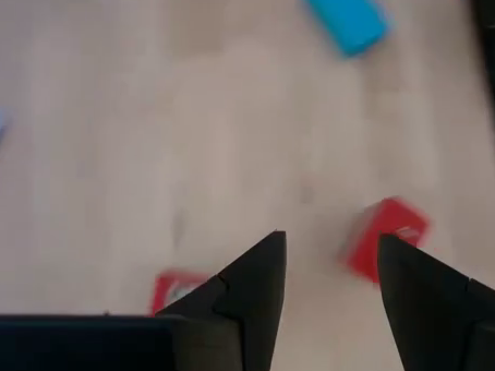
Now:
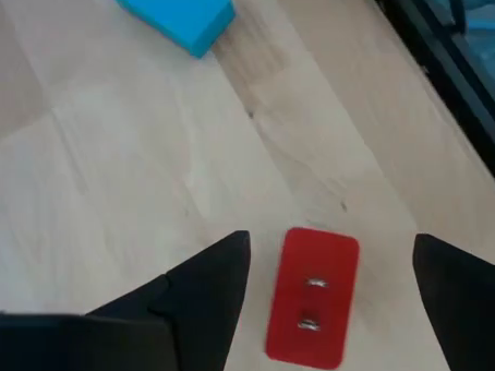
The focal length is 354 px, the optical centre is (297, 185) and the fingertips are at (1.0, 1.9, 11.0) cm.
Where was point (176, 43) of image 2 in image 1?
[336, 40]
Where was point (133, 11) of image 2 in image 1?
[316, 8]
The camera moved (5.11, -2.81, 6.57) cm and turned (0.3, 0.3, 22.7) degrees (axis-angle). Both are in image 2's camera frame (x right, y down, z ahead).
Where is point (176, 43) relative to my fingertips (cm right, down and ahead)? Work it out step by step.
Same point in image 1: (336, 40)
Lens distortion: small
Corrected for the turn = (336, 40) rotated by (-0.3, -0.3, -22.7) degrees = (276, 39)
Parallax in x = 276 - 176 = 100 px
Pixels from centre = 276 - 297 = -21 px
Depth = (focal length * move right - pixels from centre * move ahead) / parallax = (354 * 5.11 - (-21) * 6.57) / 100 = (1808.94 - (-137.97)) / 100 = 1946.91 / 100 = 19.5 cm
Right of the camera: about -6.8 cm
Down from the camera: about -7.9 cm
Offset = (right, down, depth) - fingertips = (-6.8, -7.9, 19.5) - (1.0, 1.9, 11.0) = (-7.8, -9.8, 8.5) cm
Would closing now pinch that exact spot? no
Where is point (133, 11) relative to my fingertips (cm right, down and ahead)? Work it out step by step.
Same point in image 1: (316, 8)
Lens distortion: small
Corrected for the turn = (316, 8) rotated by (-0.3, -0.3, -22.7) degrees = (245, 17)
Parallax in x = 245 - 133 = 112 px
Pixels from centre = 245 - 297 = -52 px
Depth = (focal length * move right - pixels from centre * move ahead) / parallax = (354 * 5.11 - (-52) * 6.57) / 112 = (1808.94 - (-341.64)) / 112 = 2150.58 / 112 = 19.2 cm
Right of the camera: about -9.0 cm
Down from the camera: about -9.6 cm
Offset = (right, down, depth) - fingertips = (-9.0, -9.6, 19.2) - (1.0, 1.9, 11.0) = (-10.0, -11.5, 8.2) cm
Would closing now pinch that exact spot? no
